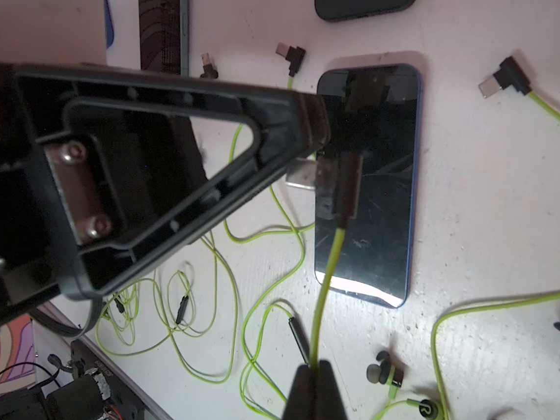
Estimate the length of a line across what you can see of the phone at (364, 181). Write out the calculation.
True span ~ 15.0 cm
Edges: (358, 297), (370, 67)
Span in the image = sqrt((370 - 358)**2 + (297 - 67)**2) = 230 px
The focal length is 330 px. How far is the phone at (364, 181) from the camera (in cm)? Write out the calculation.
Distance from the camera = focal length * true span / span in the image = 330 * 15.0 / 230 = 21.5 cm
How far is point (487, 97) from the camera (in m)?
0.188
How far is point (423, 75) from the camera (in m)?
0.206
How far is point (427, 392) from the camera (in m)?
0.228
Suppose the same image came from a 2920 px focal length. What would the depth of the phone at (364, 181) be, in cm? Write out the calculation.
Distance from the camera = focal length * true span / span in the image = 2920 * 15.0 / 230 = 190.4 cm
